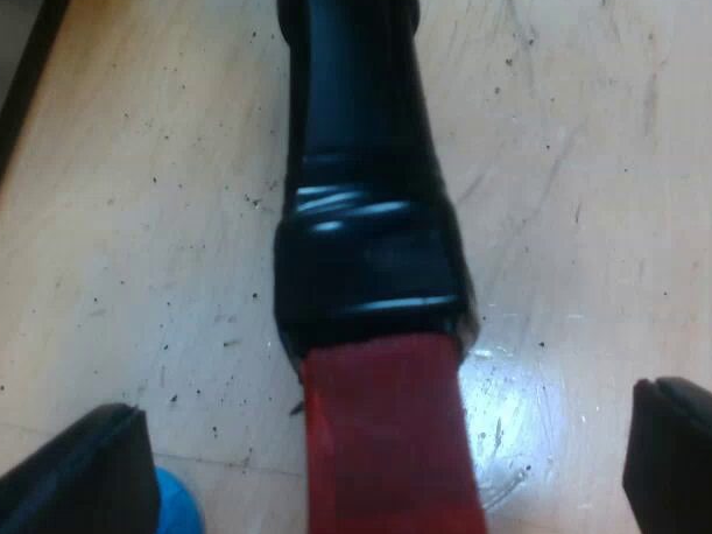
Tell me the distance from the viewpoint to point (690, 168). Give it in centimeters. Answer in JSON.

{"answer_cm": 25.7}

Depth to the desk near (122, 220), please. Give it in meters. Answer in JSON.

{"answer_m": 0.271}

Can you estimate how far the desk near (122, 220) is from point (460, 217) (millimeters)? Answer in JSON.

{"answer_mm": 127}

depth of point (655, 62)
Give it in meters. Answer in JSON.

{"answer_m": 0.272}

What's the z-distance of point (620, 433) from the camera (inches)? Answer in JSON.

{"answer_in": 9.1}

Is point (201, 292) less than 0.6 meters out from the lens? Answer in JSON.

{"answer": true}

